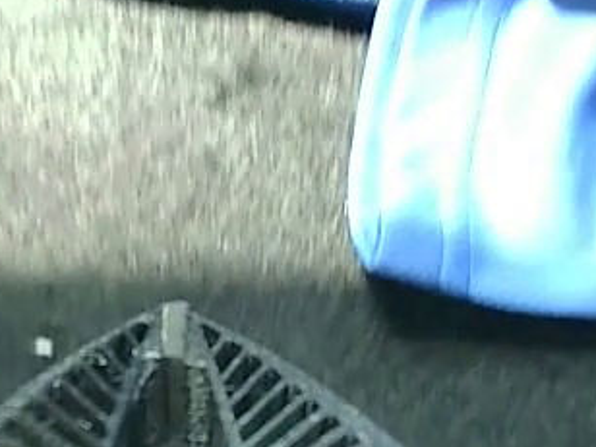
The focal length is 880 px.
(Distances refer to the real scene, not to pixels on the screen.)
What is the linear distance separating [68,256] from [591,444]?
0.342 feet

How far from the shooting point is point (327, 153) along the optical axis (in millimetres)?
176

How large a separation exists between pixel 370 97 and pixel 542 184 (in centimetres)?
3.5

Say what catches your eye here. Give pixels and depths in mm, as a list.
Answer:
- blue shirt (573, 144): 166 mm

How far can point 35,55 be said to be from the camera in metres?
0.175

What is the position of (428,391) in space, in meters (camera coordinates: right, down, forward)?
(0.025, 0.032, 0.169)

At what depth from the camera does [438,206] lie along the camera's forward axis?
0.165m

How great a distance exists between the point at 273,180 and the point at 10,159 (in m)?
0.051

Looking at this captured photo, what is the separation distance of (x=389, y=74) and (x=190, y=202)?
0.149 feet

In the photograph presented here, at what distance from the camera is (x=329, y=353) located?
0.551 feet

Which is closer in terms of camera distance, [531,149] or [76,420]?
[76,420]

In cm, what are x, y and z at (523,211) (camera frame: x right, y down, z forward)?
(4.1, -0.2, 16.4)

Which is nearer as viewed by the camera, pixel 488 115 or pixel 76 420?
pixel 76 420

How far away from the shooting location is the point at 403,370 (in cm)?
16.9

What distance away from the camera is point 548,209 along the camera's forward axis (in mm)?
164

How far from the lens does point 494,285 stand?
0.166m

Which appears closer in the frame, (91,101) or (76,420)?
(76,420)

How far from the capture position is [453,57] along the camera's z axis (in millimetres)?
168
